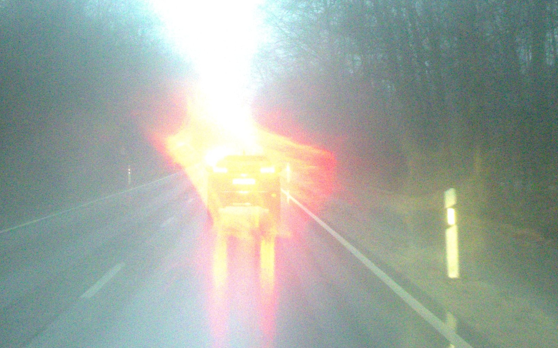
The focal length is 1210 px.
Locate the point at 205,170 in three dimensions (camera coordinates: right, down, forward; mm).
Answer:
(-1681, -84, 27522)

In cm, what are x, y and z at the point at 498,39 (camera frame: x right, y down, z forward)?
(716, -436, 3955)

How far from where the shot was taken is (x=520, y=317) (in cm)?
1175

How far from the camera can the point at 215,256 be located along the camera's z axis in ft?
90.5

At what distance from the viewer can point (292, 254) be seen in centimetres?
2757

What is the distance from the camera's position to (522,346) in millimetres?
9828

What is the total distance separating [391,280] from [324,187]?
1306 cm

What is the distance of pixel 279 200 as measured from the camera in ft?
90.8

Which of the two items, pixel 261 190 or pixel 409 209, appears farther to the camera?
pixel 261 190

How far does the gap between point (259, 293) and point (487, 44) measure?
15.3 m

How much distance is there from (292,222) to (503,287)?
44.5 ft

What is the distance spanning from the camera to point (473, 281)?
15.2m

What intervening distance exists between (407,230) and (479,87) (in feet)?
84.1

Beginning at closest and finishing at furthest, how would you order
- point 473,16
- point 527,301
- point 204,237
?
1. point 527,301
2. point 204,237
3. point 473,16

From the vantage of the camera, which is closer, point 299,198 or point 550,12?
point 299,198

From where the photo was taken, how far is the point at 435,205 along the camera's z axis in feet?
47.3

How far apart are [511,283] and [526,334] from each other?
4030mm

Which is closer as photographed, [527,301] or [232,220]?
[527,301]

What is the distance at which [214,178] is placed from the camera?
27658 millimetres

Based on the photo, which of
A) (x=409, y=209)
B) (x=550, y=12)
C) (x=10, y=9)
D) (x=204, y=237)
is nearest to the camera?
(x=409, y=209)

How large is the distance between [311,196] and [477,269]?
13.4 metres

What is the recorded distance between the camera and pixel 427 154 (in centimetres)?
1448

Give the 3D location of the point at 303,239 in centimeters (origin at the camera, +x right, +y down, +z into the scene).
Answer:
(55, 149, 2776)
